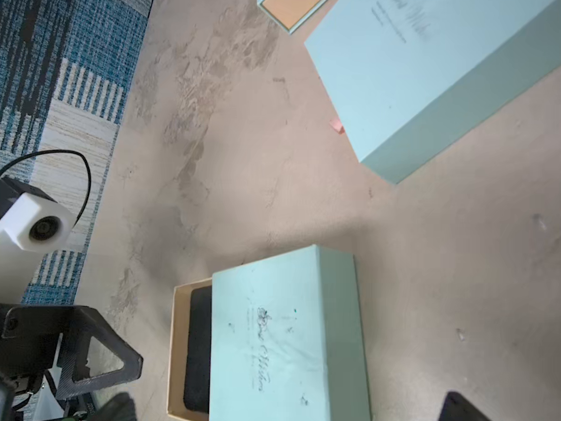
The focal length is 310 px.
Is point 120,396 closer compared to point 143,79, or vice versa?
point 120,396

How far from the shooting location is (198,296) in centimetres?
25.2

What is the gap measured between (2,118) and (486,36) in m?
0.70

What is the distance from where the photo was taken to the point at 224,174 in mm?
302

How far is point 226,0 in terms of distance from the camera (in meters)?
0.38

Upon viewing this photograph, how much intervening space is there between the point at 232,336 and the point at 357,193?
11.3 centimetres

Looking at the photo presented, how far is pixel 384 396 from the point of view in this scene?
5.91 inches

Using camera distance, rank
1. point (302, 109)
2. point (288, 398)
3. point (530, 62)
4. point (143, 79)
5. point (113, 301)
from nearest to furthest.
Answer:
1. point (530, 62)
2. point (288, 398)
3. point (302, 109)
4. point (113, 301)
5. point (143, 79)

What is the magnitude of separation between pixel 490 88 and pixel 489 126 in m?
0.02

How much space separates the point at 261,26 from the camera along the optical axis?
310 millimetres

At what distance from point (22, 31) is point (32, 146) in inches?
6.90

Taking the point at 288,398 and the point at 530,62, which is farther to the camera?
the point at 288,398

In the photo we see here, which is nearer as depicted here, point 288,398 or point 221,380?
point 288,398

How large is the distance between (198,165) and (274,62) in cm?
12.9

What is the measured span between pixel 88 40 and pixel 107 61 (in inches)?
1.60

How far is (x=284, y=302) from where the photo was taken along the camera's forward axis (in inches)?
6.55

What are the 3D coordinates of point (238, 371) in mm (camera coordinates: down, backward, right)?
(89, -180, -25)

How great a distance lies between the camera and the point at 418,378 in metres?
0.14

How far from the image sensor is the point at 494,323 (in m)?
0.13

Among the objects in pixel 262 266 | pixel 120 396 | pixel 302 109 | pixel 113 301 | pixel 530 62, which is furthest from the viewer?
pixel 113 301

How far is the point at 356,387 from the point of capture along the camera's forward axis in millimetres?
151

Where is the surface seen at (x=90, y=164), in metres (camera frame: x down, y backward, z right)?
(-0.083, -0.640, -0.380)

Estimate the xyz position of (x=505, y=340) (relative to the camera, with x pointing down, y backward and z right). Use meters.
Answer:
(0.049, -0.122, 0.092)
